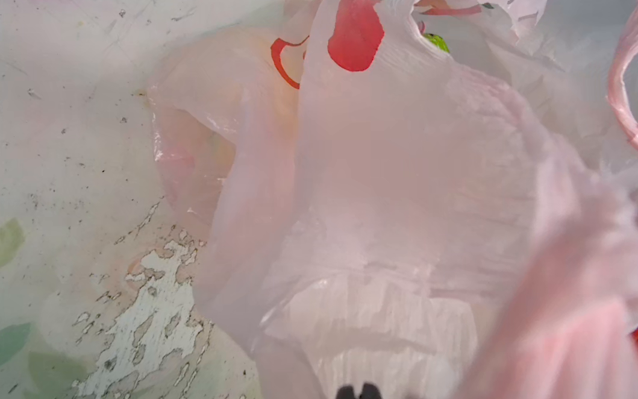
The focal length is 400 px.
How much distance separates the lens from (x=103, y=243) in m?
0.273

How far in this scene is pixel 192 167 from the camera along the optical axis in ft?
1.019

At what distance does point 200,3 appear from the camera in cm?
39.2

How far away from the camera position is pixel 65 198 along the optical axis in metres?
0.278

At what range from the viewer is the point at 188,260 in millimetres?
284

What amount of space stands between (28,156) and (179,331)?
14.7 cm

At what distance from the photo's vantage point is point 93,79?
32.1 cm

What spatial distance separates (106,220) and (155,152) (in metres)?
0.056

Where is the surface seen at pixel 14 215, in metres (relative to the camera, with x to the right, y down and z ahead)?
(-0.182, 0.007, 0.266)

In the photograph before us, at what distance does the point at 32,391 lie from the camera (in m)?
0.234

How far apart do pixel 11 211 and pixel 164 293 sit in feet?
0.333

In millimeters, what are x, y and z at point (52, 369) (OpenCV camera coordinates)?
(-141, 83, 240)

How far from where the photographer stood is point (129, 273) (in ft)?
0.887

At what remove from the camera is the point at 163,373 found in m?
0.254

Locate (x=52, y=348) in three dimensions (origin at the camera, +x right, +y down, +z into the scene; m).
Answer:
(-0.143, 0.074, 0.244)
